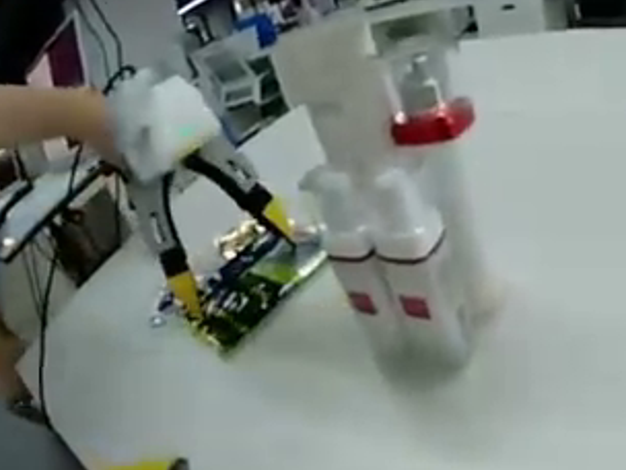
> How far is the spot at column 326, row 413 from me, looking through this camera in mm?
237
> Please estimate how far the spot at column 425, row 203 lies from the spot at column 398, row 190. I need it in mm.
14
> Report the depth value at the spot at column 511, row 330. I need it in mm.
227
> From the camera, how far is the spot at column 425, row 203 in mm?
186
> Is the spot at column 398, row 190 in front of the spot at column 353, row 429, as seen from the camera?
Yep.
